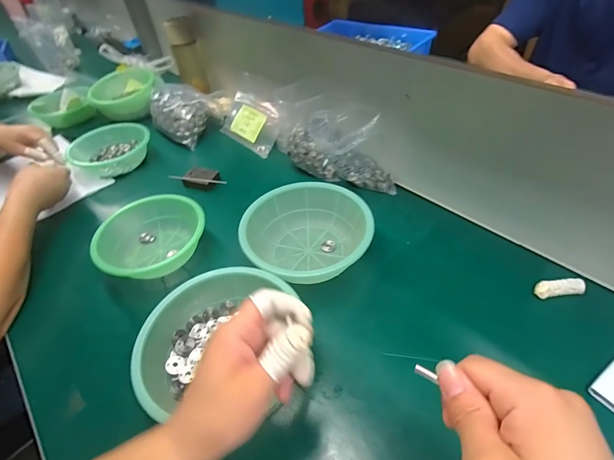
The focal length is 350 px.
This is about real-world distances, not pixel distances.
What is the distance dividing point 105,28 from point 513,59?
1444mm

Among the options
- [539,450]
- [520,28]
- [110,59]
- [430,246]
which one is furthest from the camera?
[110,59]

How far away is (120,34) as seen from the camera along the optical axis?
1308 millimetres

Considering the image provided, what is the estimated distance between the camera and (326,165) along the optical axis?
65.4 cm

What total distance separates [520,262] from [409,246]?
0.151 m

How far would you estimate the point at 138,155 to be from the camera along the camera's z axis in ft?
2.463

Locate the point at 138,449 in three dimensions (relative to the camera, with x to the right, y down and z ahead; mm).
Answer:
(-122, 159, 251)

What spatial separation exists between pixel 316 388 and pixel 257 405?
0.541 ft

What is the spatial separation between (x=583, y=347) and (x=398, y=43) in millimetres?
1008

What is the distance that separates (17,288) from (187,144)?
0.426 m

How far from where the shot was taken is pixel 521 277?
472 millimetres

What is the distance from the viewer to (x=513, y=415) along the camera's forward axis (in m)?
0.183

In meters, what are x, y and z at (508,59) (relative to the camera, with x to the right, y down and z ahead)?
(0.495, -0.418, 0.850)

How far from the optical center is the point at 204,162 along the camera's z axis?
81.0cm

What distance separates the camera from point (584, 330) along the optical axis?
40.3 cm

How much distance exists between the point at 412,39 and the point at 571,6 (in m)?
0.396

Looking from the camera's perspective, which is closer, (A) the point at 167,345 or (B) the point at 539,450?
(B) the point at 539,450

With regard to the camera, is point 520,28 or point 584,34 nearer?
point 584,34

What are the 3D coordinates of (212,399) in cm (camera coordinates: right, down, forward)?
(-6.5, 11.8, 24.1)

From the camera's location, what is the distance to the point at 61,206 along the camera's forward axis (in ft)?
2.198

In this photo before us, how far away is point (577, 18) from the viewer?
2.825 feet

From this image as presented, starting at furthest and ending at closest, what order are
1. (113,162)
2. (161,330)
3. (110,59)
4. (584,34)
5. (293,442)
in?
(110,59) → (584,34) → (113,162) → (161,330) → (293,442)

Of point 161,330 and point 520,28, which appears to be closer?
point 161,330
